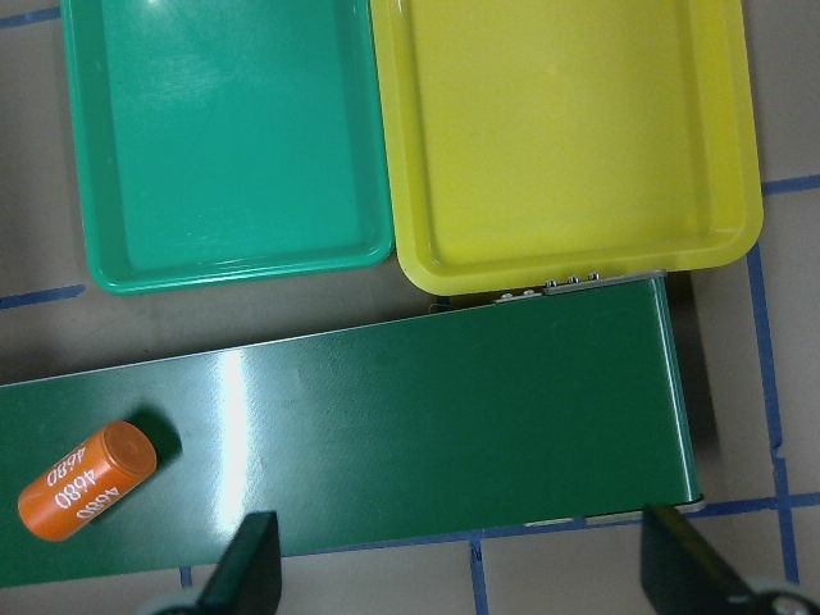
Measured sideways from the fingers, the position of the plain orange cylinder at pixel [115, 460] is 21.5 cm left.
In the gripper's forward direction, the gap from the tips to the plain orange cylinder at pixel [115, 460] measures 23.7 cm.
